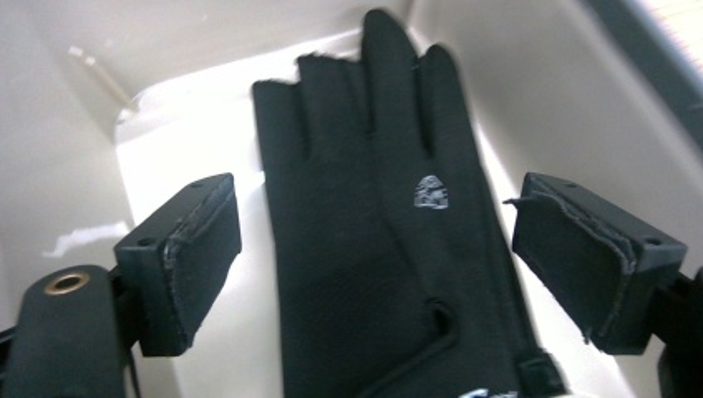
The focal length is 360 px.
How far off is the spot at pixel [625, 342] from whoever took this picture? Round it. Write numbers in words.
Seven centimetres.
Estimate the distance between the camera and the spot at pixel [579, 264]. Round it. Write numbers in words.
Eight centimetres.
Can you tell how far the spot at pixel [586, 291] is from the camera? Round it. Write numbers in words.
Eight centimetres.
What's the z-distance of the spot at pixel [150, 277] from the camera? Round it. Write numbers in words.
Seven centimetres.
